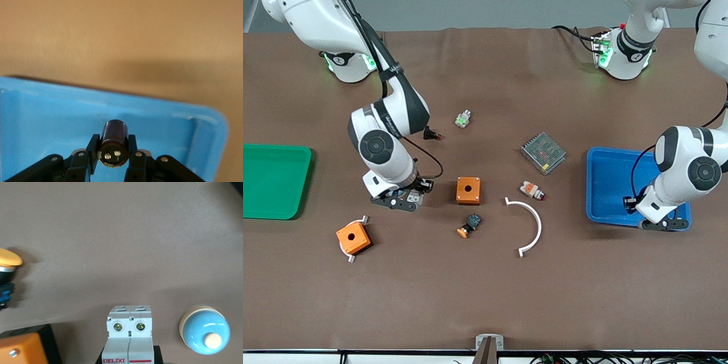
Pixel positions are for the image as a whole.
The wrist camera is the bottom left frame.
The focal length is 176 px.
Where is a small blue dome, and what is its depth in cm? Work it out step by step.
Location: (204, 329)
Edge pixels: (189, 347), (220, 313)
Size in the image = sqrt((220 - 189)**2 + (347 - 313)**2) = 46 px
True size ~ 5.8 cm
Depth = focal length * true size / size in the image = 176 * 5.8 / 46 = 22.2 cm
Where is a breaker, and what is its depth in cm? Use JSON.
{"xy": [130, 351], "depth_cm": 11.8}
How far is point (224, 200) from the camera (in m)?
0.215
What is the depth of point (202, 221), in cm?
22.1
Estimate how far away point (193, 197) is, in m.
0.215
